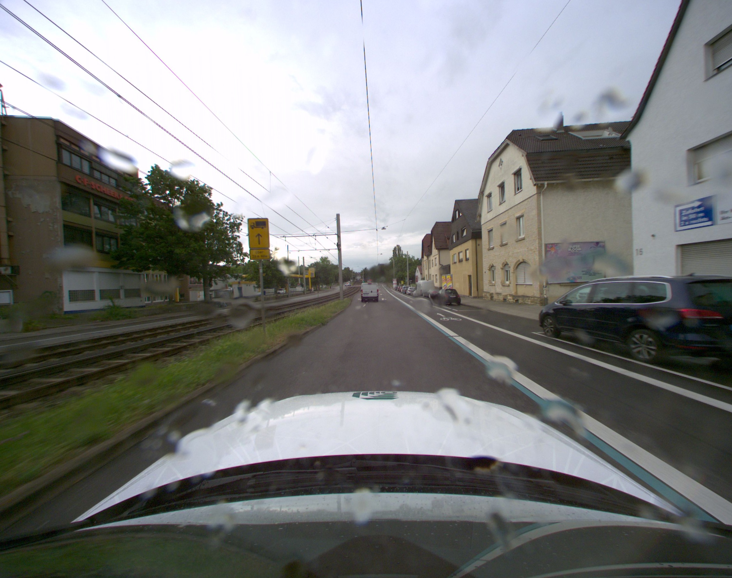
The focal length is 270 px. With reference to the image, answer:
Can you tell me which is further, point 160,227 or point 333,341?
point 160,227

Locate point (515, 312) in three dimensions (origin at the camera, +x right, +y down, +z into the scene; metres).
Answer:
(8.37, 1.44, 15.89)

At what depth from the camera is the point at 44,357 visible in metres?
7.05

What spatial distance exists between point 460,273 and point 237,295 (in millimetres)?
43125

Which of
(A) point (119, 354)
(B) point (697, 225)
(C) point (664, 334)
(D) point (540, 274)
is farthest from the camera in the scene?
(D) point (540, 274)

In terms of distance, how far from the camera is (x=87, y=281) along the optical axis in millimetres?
24782

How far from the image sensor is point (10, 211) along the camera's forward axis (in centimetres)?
2171

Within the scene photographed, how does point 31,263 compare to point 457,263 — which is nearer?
point 31,263

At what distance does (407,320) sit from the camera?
1313cm

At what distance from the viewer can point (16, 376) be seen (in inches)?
205

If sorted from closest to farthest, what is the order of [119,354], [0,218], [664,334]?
1. [664,334]
2. [119,354]
3. [0,218]

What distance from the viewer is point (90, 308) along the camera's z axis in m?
24.9

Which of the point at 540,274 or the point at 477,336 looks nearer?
the point at 477,336

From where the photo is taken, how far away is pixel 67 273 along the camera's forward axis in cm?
2295

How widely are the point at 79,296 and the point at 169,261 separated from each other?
7.22 metres

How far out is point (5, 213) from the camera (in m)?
21.2

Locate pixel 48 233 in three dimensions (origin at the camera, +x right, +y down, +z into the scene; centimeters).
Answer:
(-2612, -429, 2215)

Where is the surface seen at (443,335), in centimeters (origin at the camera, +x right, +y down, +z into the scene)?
(234, 152, 887)

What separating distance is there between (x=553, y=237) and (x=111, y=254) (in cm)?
3690

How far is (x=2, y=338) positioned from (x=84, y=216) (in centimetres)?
1627

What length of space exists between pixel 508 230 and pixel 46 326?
32.0 metres

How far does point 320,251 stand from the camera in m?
29.2

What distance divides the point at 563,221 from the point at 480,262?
1345cm
